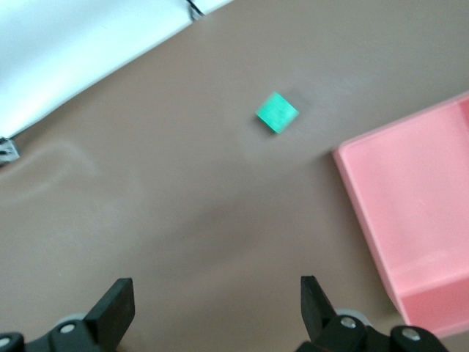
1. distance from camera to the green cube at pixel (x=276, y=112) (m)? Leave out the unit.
0.463
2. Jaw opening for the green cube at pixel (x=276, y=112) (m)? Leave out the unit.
0.054
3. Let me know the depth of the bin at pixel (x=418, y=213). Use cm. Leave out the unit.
50.2
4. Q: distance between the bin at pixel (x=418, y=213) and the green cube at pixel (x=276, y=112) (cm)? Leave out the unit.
31.4
